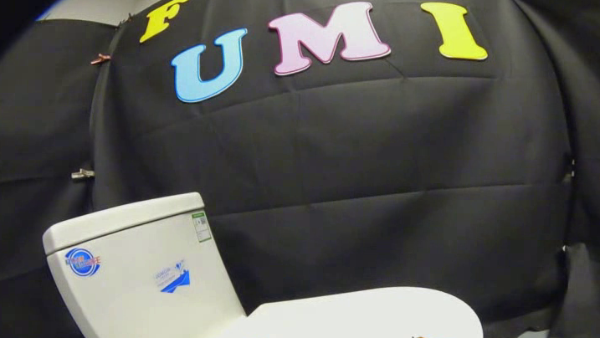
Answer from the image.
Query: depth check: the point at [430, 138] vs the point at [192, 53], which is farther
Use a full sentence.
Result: Of the point at [430, 138] and the point at [192, 53], the one with the larger depth is the point at [192, 53].
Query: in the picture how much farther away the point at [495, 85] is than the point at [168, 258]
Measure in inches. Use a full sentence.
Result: With the point at [168, 258] set to zero depth, the point at [495, 85] sits at 8.6 inches.
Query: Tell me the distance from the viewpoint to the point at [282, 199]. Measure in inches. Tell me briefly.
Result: The depth of the point at [282, 199] is 30.8 inches.
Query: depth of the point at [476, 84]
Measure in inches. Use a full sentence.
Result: Measured from the camera, the point at [476, 84] is 26.2 inches away.
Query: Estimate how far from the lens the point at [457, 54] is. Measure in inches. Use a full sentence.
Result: The camera is separated from the point at [457, 54] by 26.7 inches.
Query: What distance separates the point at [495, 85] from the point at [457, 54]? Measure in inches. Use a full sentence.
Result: The point at [457, 54] lies at a distance from the point at [495, 85] of about 6.2 inches.
